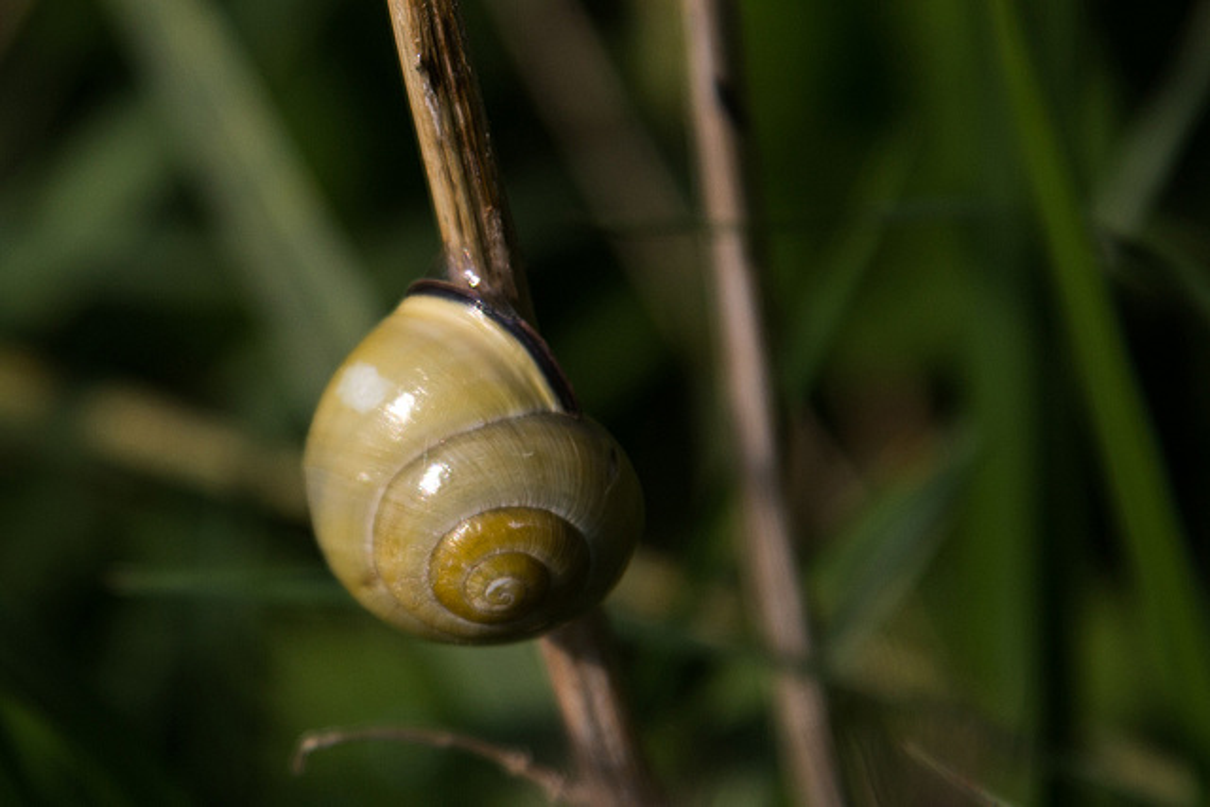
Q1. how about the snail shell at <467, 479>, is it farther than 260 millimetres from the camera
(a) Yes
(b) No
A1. b

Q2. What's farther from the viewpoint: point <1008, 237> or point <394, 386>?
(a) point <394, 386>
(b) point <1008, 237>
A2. b

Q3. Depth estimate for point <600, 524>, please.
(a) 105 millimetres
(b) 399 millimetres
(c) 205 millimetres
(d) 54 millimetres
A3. a

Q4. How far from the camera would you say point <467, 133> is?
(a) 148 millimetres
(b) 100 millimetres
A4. b

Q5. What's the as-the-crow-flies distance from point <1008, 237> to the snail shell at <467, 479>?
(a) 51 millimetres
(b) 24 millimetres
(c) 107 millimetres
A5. a

